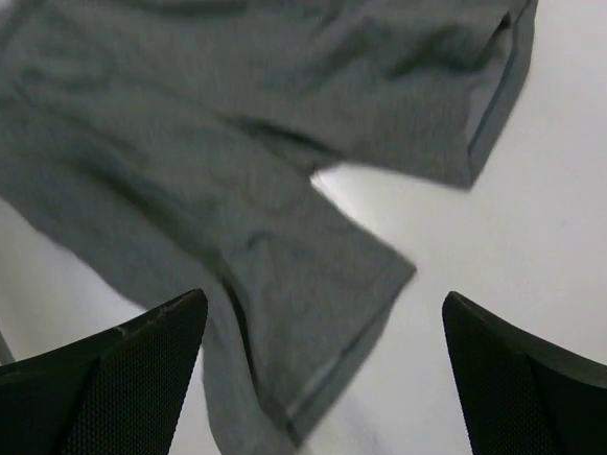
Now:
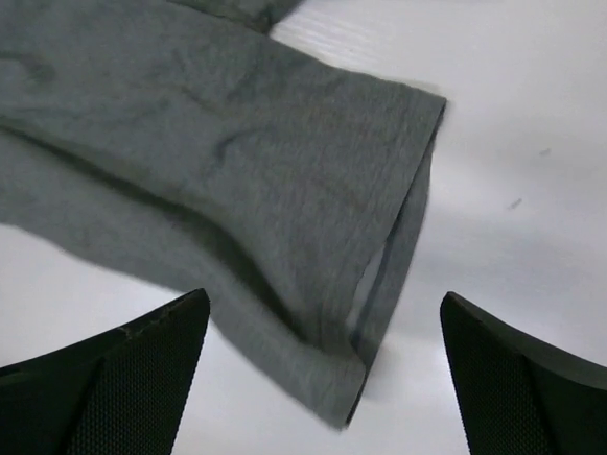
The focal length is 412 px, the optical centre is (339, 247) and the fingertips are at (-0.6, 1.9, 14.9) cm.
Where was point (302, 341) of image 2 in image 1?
[260, 407]
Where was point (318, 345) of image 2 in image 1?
[268, 416]
